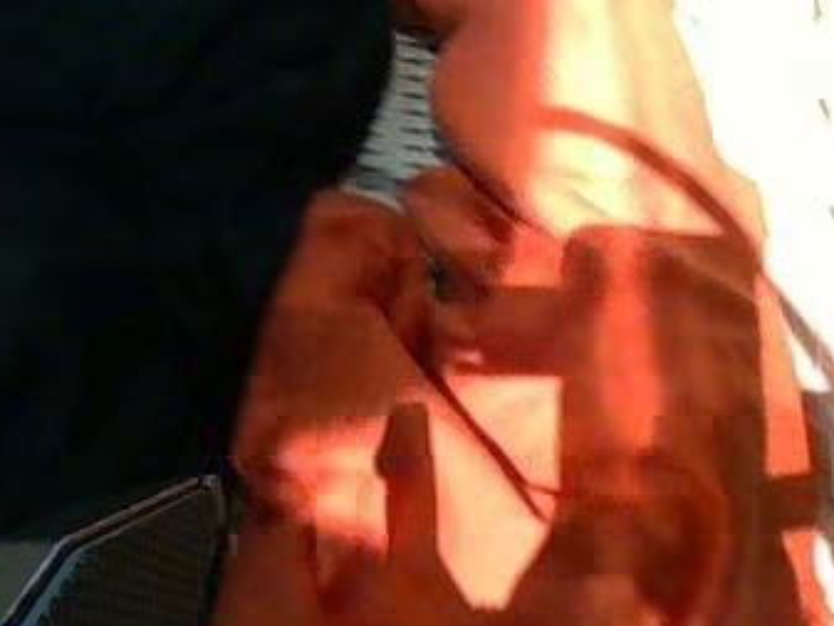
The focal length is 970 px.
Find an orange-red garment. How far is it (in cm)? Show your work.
Pixel: (523, 414)
Edges: (261, 343), (788, 356)
Size in the image = sqrt((788 - 261)**2 + (356 - 343)**2) = 527 px
True size ~ 13.0 cm
Distance = focal length * true size / size in the image = 970 * 13.0 / 527 = 23.9 cm
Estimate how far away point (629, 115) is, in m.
0.239
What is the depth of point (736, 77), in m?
0.241
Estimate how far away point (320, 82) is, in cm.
23.4
